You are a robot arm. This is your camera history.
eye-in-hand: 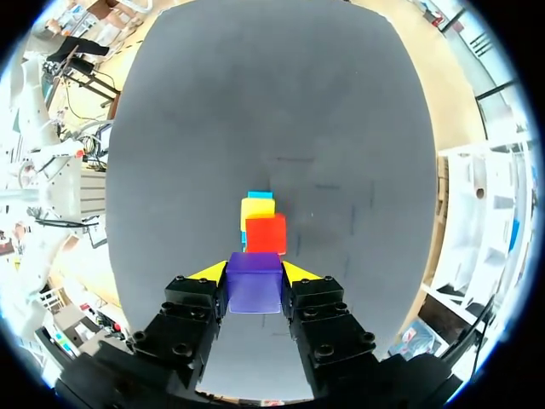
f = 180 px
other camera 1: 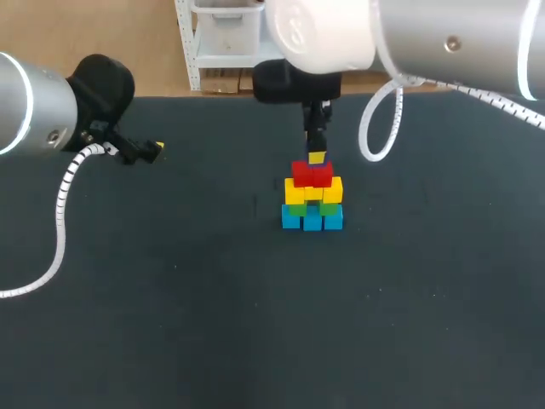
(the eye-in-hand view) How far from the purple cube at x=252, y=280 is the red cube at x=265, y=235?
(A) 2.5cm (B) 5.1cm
(B)

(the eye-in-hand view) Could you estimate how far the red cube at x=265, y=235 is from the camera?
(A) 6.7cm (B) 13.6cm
(B)

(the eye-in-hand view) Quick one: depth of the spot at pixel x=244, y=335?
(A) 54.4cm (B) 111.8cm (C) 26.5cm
(C)

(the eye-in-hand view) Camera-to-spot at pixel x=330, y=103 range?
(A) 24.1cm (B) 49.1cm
(A)

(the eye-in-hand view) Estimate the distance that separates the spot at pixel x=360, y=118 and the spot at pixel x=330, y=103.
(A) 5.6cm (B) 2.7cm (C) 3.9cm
(A)

